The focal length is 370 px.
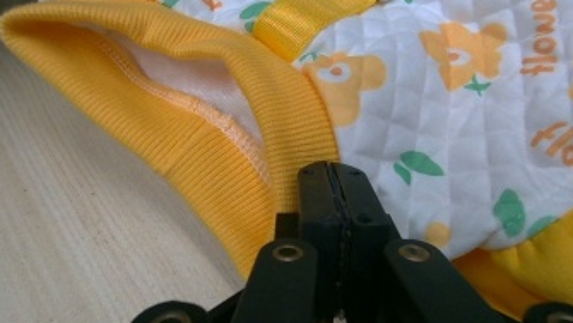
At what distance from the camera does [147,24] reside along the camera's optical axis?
109 mm

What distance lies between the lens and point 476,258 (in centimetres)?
8.7

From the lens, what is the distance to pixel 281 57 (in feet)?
0.388

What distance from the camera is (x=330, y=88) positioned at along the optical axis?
94 millimetres

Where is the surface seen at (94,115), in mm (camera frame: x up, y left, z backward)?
(14, 58, -115)

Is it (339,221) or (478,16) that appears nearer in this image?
(339,221)

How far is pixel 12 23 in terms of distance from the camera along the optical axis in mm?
101

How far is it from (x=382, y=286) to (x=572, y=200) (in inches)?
2.27

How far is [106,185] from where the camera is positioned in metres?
0.140

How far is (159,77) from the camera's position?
11.0 centimetres

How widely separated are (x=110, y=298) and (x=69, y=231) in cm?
3.1

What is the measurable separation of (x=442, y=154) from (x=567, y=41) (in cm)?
4.7

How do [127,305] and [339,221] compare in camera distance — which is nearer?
[339,221]

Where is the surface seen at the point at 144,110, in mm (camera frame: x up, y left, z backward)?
(16, 45, -118)

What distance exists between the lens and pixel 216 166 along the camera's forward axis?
0.101 metres

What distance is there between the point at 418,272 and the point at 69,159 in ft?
0.456

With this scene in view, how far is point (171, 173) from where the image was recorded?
9.9cm

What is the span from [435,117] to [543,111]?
0.091 ft

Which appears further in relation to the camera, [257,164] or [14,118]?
[14,118]

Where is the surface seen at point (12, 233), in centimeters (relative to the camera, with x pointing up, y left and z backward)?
(-2.6, 10.0, -13.7)

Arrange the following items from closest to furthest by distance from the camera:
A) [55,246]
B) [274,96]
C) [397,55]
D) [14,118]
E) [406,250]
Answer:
[406,250]
[274,96]
[397,55]
[55,246]
[14,118]

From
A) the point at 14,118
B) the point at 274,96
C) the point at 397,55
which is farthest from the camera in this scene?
the point at 14,118

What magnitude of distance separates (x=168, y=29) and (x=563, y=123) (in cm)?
10.7
